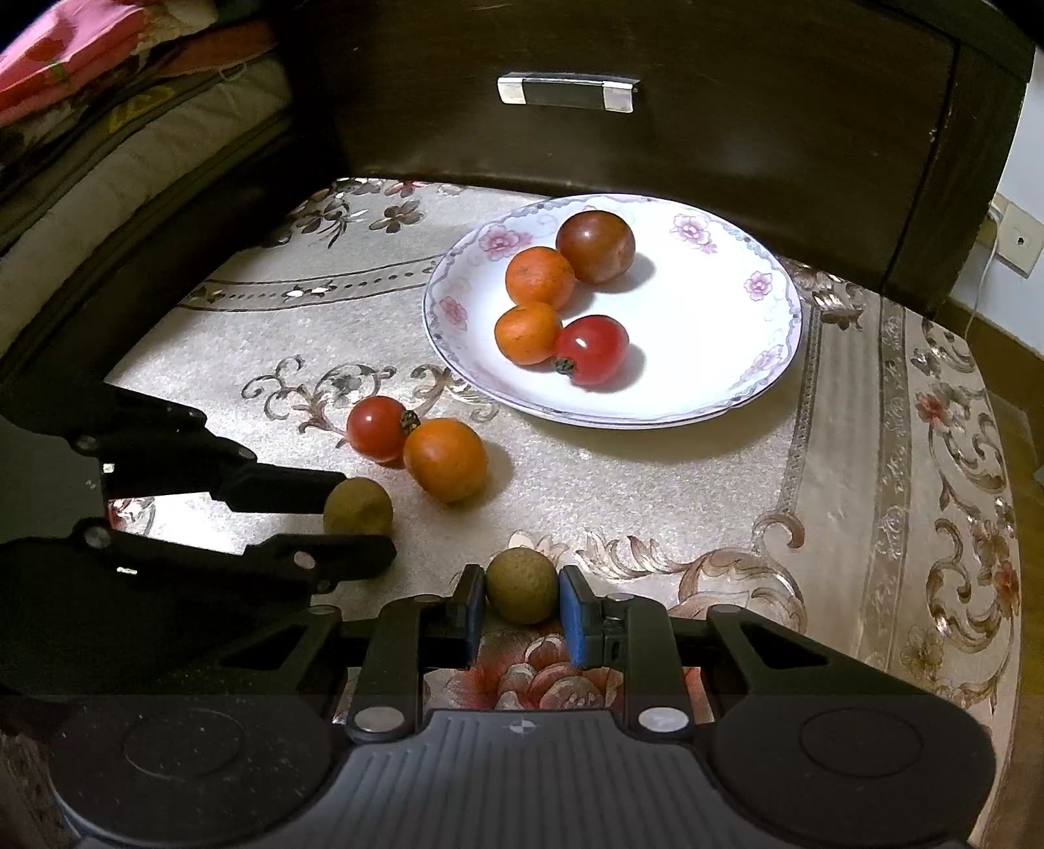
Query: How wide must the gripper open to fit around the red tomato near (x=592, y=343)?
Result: ~2.9 cm.
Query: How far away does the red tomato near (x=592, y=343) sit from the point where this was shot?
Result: ~19.3 cm.
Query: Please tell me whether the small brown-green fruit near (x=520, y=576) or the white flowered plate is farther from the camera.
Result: The white flowered plate.
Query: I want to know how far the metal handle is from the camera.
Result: ~23.8 cm.
